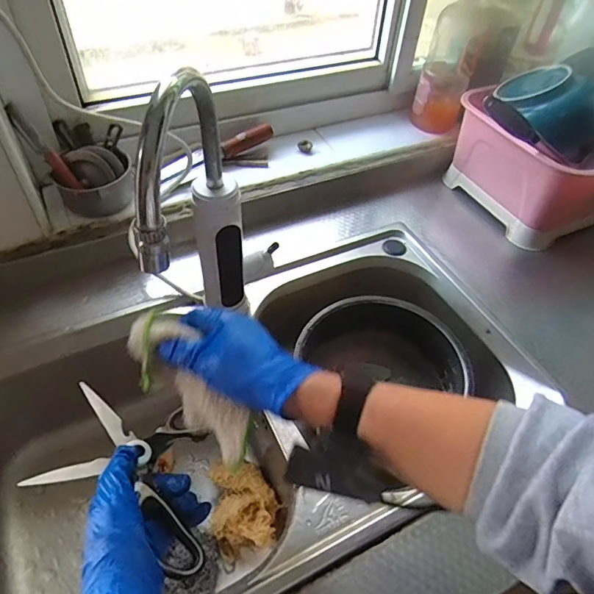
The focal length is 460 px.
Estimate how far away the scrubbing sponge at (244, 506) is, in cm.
63.6
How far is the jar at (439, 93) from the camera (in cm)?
87.6
